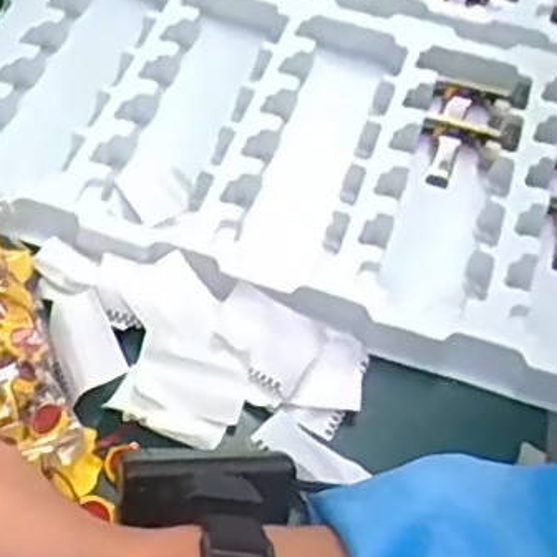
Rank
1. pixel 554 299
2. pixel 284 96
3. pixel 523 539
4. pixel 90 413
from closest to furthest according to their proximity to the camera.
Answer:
pixel 523 539
pixel 90 413
pixel 554 299
pixel 284 96

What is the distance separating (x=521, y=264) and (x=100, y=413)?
23.7 centimetres

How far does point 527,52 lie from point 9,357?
407mm

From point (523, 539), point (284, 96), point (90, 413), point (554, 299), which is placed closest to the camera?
point (523, 539)

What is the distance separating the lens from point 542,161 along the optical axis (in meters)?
0.57

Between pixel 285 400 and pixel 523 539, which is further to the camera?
pixel 285 400

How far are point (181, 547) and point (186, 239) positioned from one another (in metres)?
0.21

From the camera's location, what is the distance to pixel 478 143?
583mm

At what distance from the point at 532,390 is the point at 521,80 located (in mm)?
225

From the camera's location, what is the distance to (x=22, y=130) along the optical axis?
54.0cm

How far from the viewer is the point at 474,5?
0.67m

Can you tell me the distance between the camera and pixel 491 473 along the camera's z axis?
1.215 feet

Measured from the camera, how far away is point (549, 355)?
483 millimetres

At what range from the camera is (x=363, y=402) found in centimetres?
46.5

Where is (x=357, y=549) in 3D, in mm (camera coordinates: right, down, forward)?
(28, 97, 337)

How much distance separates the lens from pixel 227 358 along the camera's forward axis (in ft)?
1.51

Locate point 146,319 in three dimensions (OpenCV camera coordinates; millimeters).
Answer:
(-66, 20, 466)

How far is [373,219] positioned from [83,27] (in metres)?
0.24

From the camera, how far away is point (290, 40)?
1.991ft

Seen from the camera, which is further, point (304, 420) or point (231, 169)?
point (231, 169)

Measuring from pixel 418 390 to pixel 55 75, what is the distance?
293mm

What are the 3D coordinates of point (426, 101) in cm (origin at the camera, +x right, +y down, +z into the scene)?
(9.1, -11.0, 61.1)

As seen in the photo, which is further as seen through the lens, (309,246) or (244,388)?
(309,246)
